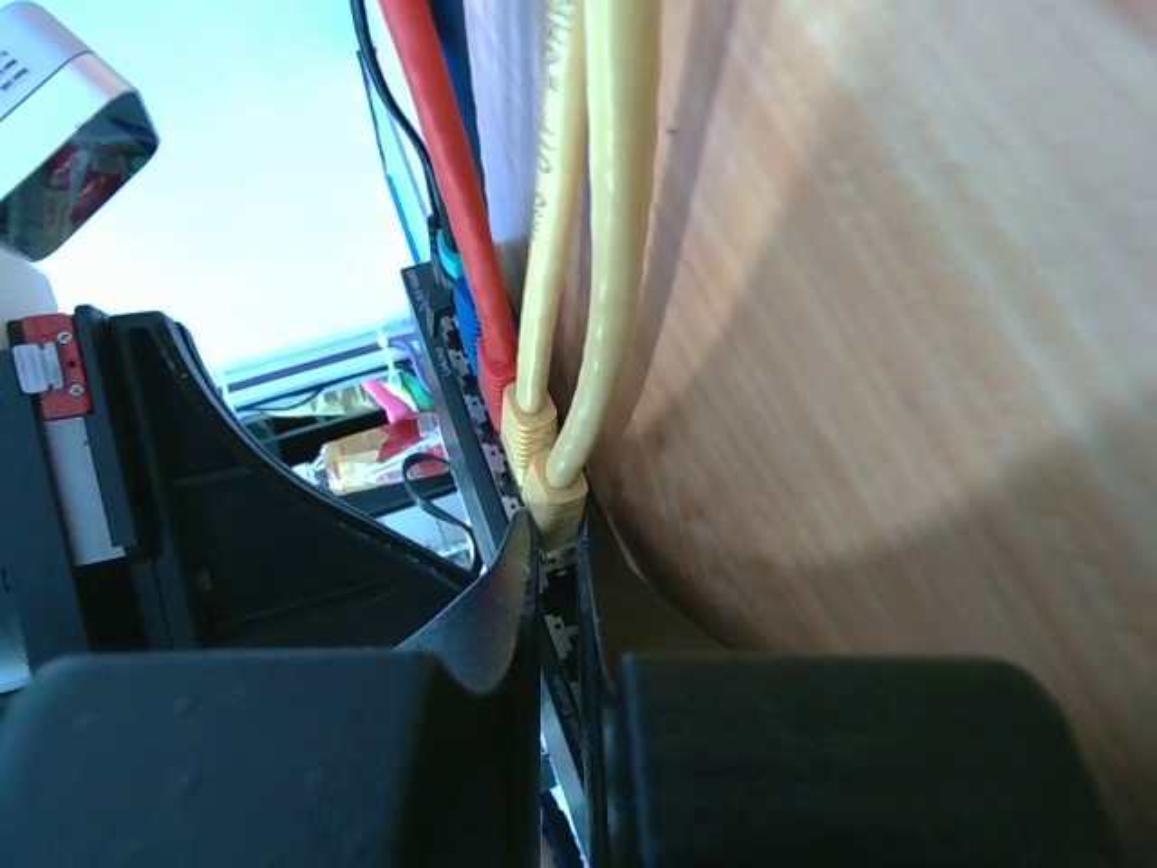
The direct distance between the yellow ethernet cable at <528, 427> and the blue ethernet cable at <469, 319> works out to 4.2 cm.
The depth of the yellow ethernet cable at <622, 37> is 6.2 cm.
